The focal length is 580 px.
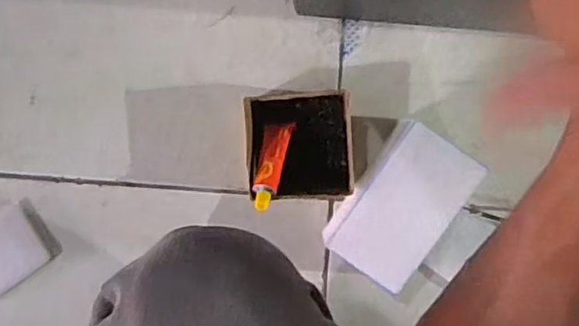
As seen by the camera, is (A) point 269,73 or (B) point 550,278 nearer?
(B) point 550,278

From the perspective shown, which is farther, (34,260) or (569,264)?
(34,260)

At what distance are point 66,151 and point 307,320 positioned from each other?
413mm

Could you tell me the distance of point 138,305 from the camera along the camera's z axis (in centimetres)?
25.3

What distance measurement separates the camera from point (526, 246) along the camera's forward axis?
240mm

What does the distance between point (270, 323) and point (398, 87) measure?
36.6 centimetres

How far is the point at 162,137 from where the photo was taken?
0.584 metres

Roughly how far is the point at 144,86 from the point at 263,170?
161 mm

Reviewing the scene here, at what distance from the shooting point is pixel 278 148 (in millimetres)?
530

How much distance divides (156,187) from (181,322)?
14.14 inches

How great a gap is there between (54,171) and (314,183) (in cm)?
26.6

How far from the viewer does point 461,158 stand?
49.9 cm

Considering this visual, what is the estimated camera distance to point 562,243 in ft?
0.756

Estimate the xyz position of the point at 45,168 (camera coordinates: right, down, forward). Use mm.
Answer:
(-249, 6, 586)

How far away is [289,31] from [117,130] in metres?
0.198

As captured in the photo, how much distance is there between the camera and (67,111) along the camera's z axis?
584mm

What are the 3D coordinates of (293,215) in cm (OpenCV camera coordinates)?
(0.4, 5.2, 57.9)

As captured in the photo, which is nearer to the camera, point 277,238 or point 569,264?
point 569,264

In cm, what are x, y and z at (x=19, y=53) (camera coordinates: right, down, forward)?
(-27.3, -11.1, 58.0)

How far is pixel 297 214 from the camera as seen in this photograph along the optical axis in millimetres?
580

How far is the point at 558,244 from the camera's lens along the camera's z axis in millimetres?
231
